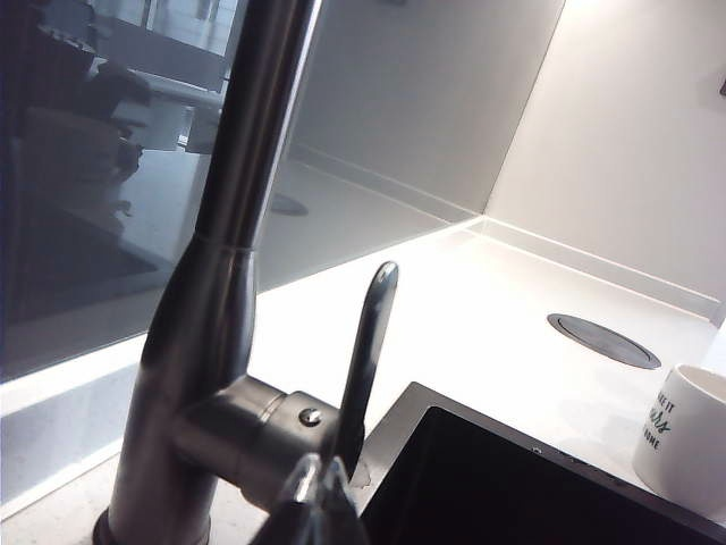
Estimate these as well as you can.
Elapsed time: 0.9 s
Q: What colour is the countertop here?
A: The countertop is white.
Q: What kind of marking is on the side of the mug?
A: Dark printed lettering
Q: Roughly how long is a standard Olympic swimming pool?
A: 50 metres
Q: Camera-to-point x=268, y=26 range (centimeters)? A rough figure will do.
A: 17
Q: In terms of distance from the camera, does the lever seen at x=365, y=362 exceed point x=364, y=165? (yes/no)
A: No
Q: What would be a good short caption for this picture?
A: Kitchen tap beside a sink
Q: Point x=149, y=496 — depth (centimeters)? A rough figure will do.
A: 20
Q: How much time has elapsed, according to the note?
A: 0.9 s
